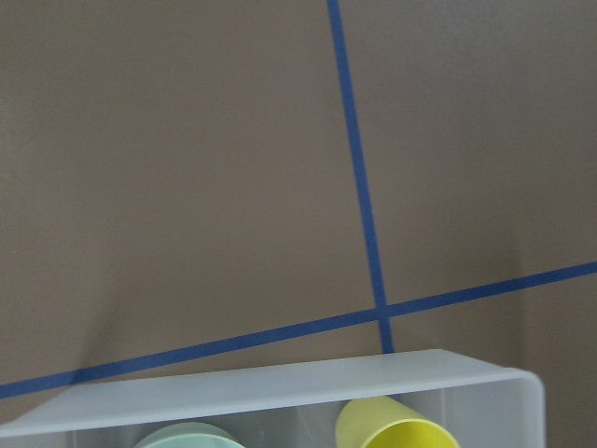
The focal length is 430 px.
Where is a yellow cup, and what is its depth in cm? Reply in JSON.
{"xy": [378, 422], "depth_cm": 28.1}
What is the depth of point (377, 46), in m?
0.367
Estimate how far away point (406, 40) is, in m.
0.371
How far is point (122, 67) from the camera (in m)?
0.333
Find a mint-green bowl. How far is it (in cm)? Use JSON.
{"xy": [191, 434], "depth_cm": 32.5}
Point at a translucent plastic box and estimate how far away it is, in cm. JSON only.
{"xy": [108, 417], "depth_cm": 22.9}
